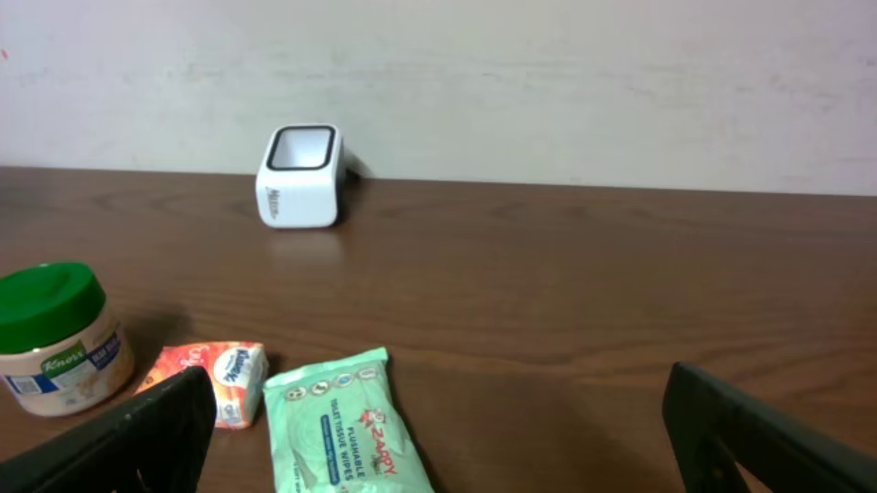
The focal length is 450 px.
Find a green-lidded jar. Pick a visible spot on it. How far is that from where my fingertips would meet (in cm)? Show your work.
Where the fingertips would meet: pixel (433, 407), depth ≈ 9.5 cm
Green-lidded jar: pixel (65, 351), depth ≈ 27.0 cm
Forward = object depth − fingertip depth = 27.0 − 9.5 = 17.5 cm
Right of the fingertips ≈ -22.6 cm
Down from the fingertips ≈ 3.1 cm
Straight-line distance = √(forward² + right² + down²) = √(17.5² + (-22.6)² + 3.1²) = 28.8 cm
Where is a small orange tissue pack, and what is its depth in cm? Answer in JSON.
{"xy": [233, 360], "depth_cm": 28.7}
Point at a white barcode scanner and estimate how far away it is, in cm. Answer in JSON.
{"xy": [299, 177], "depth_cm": 47.7}
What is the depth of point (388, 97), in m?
0.567
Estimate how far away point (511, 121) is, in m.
0.561
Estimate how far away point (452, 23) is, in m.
0.514
